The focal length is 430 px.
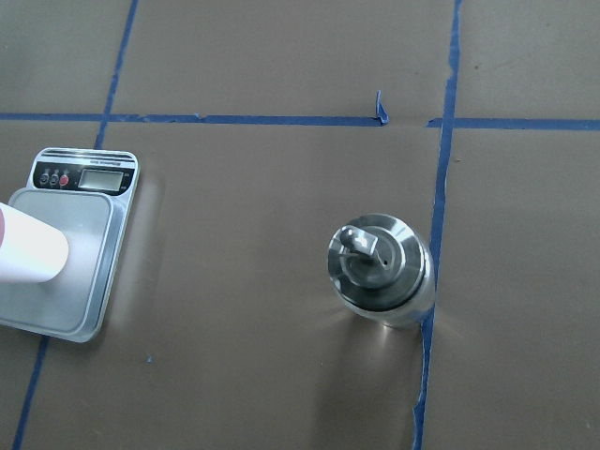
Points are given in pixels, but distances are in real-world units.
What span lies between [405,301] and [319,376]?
18.6cm

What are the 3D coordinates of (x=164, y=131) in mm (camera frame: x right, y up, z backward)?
(-156, 105, -494)

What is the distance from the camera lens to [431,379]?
359 mm

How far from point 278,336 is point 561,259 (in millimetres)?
250

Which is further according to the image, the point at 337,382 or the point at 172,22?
the point at 172,22

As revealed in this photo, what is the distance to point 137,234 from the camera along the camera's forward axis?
470 millimetres

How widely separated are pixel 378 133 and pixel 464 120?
0.261ft

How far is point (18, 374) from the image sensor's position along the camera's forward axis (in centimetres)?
46.9

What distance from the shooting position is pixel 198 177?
467 mm

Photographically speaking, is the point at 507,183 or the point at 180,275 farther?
the point at 180,275

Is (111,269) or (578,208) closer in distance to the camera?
(578,208)

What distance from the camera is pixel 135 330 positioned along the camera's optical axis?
1.457ft

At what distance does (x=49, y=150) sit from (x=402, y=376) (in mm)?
460

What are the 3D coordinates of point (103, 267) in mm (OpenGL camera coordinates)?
(-199, -44, -437)

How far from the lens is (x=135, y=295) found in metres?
0.454

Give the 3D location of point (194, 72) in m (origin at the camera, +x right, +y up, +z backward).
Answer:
(-0.124, 0.175, -0.503)

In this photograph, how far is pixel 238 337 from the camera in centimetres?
41.2

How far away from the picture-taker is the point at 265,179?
1.459 feet

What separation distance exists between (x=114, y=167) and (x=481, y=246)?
15.02 inches

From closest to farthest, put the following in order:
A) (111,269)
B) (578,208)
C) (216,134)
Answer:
(578,208) → (111,269) → (216,134)

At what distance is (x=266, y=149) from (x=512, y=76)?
9.62 inches

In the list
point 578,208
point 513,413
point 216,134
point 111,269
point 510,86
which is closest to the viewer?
point 513,413

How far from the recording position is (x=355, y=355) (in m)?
0.380
